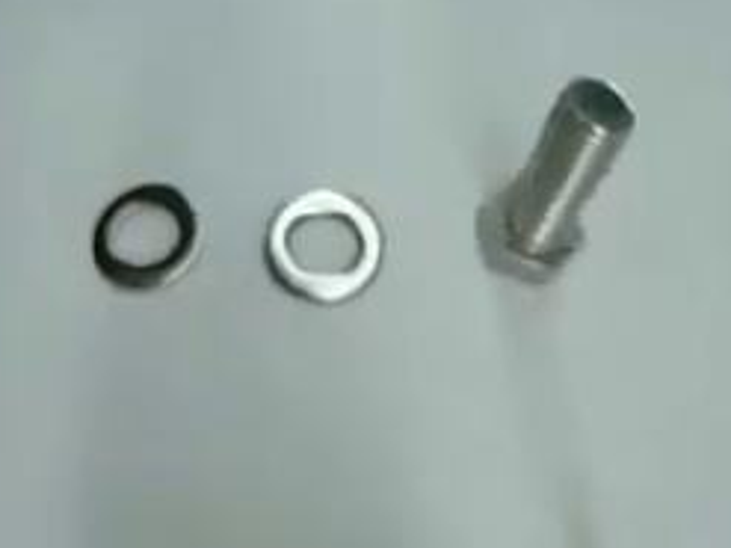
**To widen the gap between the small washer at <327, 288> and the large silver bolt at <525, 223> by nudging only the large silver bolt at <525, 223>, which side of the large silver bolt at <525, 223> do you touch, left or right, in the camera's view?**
left

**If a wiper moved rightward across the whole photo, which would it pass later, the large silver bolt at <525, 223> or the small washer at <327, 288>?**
the large silver bolt

